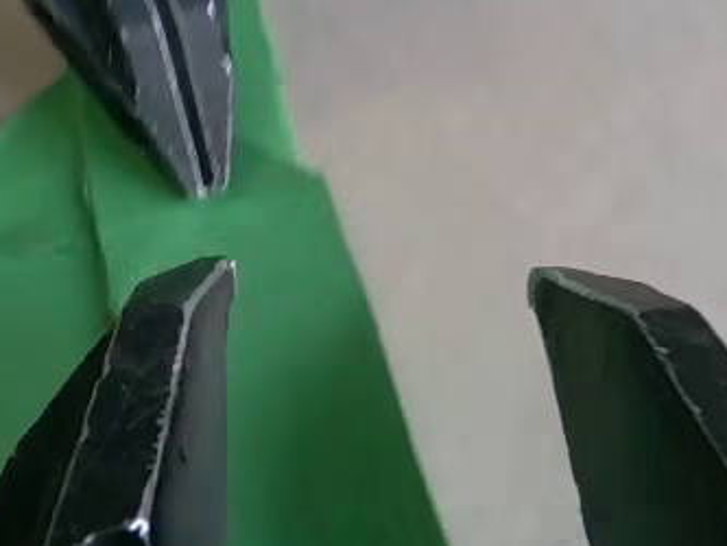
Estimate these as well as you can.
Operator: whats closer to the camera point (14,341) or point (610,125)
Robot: Point (14,341).
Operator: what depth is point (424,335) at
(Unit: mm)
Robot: 138 millimetres.
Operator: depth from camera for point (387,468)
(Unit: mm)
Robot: 123 millimetres.
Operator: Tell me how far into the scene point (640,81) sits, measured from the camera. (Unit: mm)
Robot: 172 millimetres.
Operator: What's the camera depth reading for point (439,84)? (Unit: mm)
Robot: 162 millimetres.
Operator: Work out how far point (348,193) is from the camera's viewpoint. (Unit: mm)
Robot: 147 millimetres.
